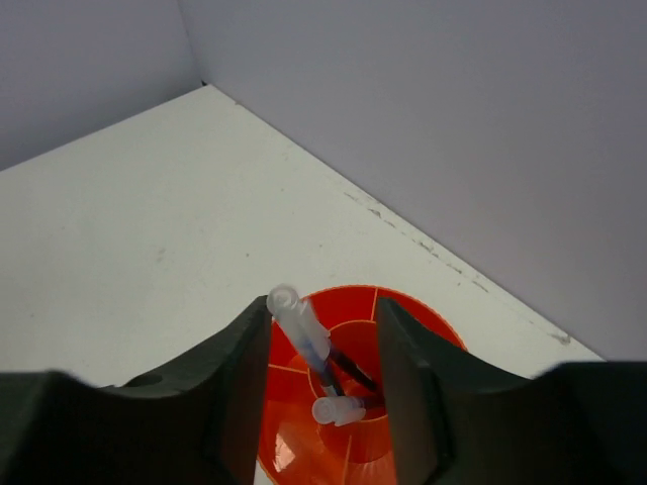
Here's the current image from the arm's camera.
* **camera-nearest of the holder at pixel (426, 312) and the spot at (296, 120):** The holder at pixel (426, 312).
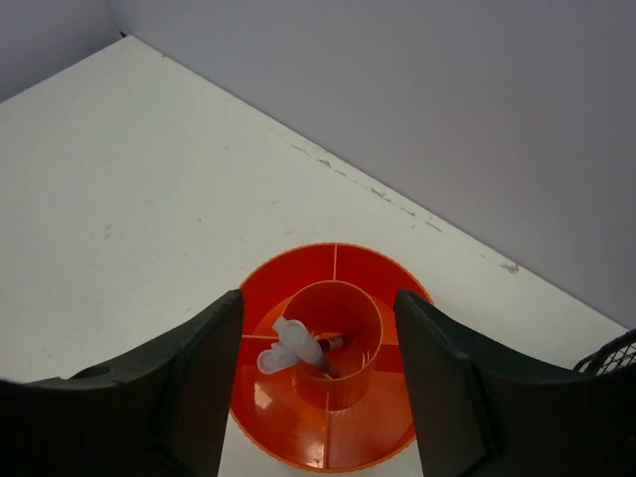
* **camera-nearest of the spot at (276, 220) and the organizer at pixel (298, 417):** The organizer at pixel (298, 417).
